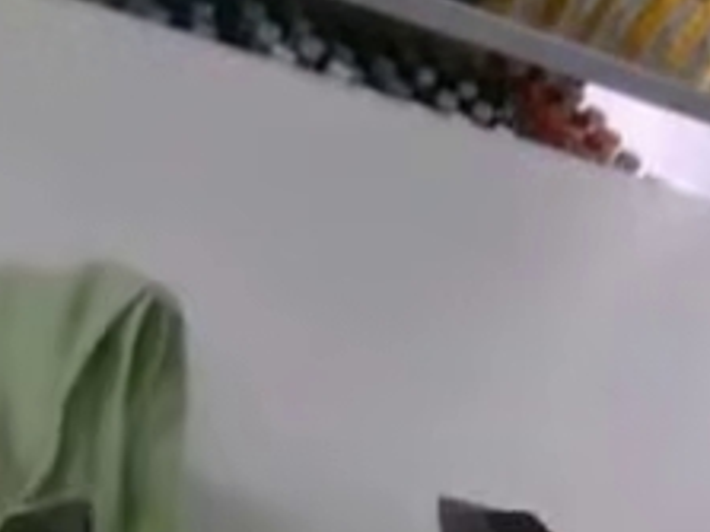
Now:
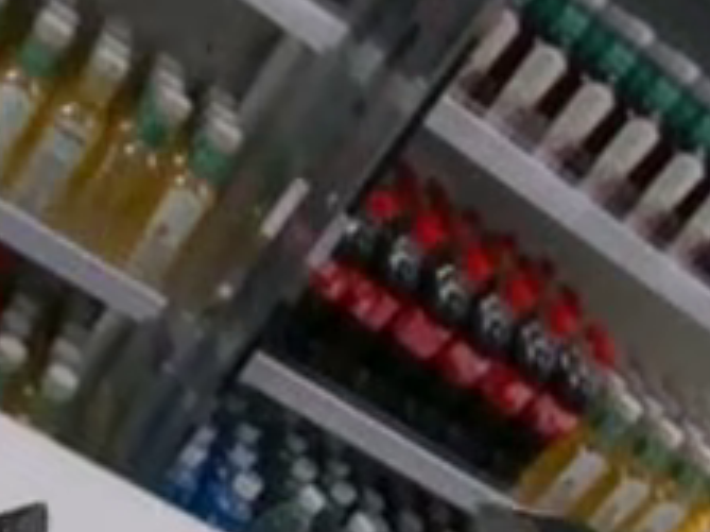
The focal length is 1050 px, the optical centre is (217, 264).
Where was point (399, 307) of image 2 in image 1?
out of view
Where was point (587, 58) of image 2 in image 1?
out of view
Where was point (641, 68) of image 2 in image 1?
out of view
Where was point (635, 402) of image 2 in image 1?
out of view
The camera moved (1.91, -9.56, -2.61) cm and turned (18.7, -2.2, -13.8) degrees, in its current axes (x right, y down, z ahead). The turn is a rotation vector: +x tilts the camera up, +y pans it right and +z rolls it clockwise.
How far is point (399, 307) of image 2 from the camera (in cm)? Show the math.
Same point in image 1: out of view, so can't triangulate
Depth by eye ≈ 123.4 cm
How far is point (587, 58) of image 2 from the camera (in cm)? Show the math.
Same point in image 1: out of view, so can't triangulate
Depth by eye ≈ 119.0 cm
